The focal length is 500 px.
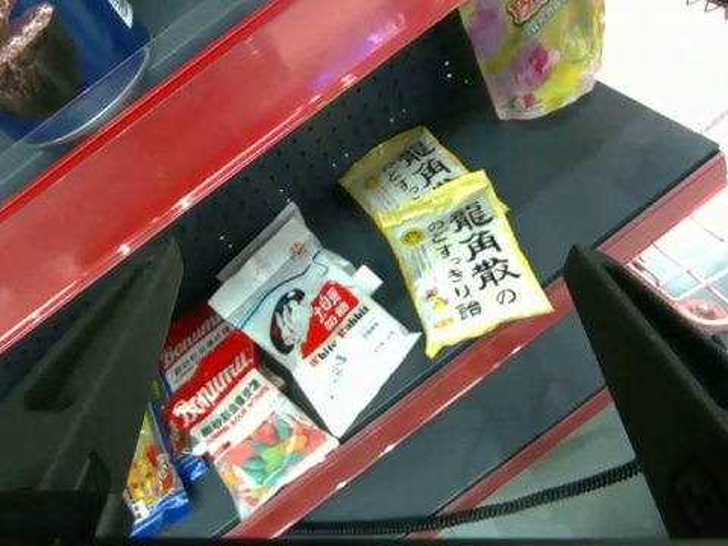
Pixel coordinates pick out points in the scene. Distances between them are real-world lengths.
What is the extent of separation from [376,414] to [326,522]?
0.446 meters

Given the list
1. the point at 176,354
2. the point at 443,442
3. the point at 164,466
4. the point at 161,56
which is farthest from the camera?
the point at 443,442

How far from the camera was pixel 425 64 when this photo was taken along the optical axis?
24.39 inches

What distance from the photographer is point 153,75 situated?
171 millimetres

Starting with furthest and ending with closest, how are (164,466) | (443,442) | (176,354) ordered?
1. (443,442)
2. (176,354)
3. (164,466)

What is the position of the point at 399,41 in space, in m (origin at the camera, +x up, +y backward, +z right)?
(0.090, -0.198, 0.014)

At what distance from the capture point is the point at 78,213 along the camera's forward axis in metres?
0.177

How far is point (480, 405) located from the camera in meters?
0.875

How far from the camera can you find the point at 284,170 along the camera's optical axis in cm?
61.1

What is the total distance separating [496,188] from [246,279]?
0.312m

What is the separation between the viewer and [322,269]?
562 millimetres

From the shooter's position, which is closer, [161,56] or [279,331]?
[161,56]

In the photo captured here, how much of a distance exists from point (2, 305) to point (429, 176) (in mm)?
499

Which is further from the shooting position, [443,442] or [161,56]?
[443,442]

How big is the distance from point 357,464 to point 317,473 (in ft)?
0.144

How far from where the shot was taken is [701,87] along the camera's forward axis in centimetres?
104.8

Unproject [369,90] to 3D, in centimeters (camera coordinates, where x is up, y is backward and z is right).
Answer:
(21.6, -60.2, 0.5)

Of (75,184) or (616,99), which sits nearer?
(75,184)

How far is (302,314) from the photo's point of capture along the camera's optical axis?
54.8cm

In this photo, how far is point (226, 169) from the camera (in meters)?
0.190

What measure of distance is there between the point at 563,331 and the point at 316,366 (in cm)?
54.1

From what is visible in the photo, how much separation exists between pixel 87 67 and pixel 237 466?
450mm

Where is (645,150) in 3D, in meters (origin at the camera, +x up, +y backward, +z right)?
(0.134, -0.570, 0.308)
